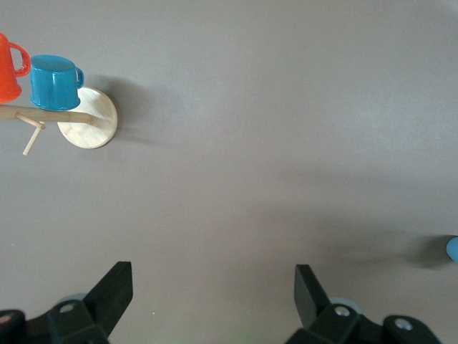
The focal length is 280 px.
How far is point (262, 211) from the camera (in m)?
0.62
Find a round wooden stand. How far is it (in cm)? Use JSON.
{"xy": [88, 118], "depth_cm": 57.9}
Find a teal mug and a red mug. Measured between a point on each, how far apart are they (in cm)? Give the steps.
Teal mug: at (54, 82), depth ≈ 44.0 cm
Red mug: at (11, 67), depth ≈ 34.3 cm
Gap across the image ≈ 1.8 cm
Depth gap = 44.0 - 34.3 = 9.7 cm
Total distance = sqrt(gap across the image^2 + depth gap^2) = sqrt(1.8^2 + 9.7^2) = 9.9 cm
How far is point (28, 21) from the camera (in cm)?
57.0
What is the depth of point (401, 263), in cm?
62.7
